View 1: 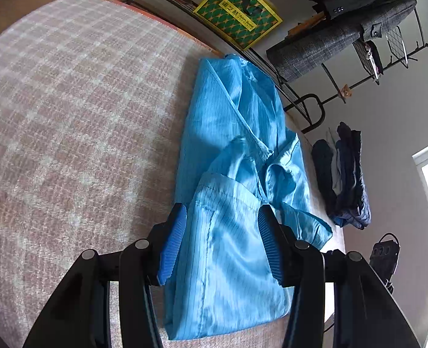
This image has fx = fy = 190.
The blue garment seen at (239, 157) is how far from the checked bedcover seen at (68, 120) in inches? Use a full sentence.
Going straight from the checked bedcover seen at (68, 120) to the blue garment seen at (239, 157) covers 9 inches.
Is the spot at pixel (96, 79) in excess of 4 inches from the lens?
yes
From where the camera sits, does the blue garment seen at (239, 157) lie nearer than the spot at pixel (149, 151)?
no
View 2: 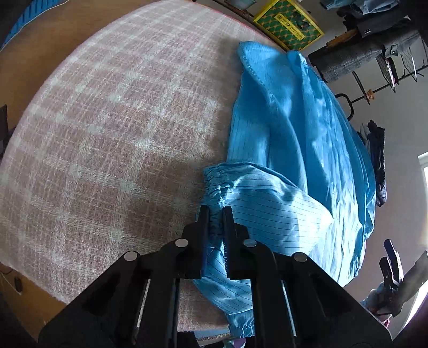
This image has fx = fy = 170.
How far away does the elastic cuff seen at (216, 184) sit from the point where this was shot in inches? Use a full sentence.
The elastic cuff seen at (216, 184) sits 5 inches from the camera.
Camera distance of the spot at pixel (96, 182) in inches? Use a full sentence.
The distance from the camera to the spot at pixel (96, 182) is 4 inches.
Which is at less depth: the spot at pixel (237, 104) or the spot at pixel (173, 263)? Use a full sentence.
Between the spot at pixel (237, 104) and the spot at pixel (173, 263), the one closer to the camera is the spot at pixel (173, 263).
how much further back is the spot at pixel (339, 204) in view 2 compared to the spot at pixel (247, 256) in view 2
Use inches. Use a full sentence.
The additional distance from the camera to the spot at pixel (339, 204) in view 2, beyond the spot at pixel (247, 256) in view 2, is 8 inches.
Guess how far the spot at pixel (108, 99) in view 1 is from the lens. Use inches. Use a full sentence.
From where the picture was taken, the spot at pixel (108, 99) in view 1 is about 8 inches away.
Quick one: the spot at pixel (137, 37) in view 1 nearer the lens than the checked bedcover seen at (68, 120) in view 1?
no
